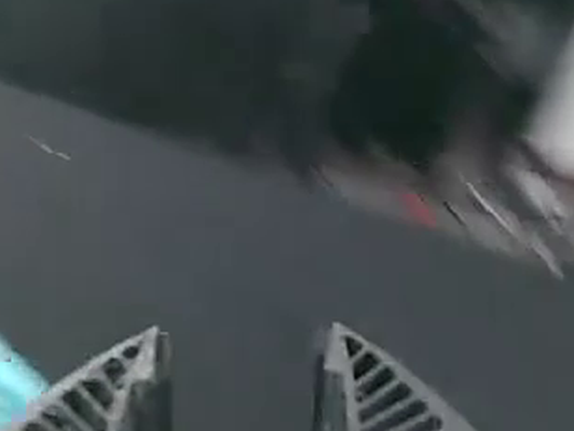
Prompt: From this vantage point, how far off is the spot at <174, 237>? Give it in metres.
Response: 0.469 m, roughly.

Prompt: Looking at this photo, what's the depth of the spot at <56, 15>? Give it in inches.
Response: Somewhere near 29.0 in.

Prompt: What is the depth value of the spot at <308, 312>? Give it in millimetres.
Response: Its depth is about 442 mm.

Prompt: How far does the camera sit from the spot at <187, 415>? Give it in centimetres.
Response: 39.1 cm or so.

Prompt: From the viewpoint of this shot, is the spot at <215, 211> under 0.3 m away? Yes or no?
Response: No

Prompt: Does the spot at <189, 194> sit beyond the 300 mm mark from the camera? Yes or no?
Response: Yes

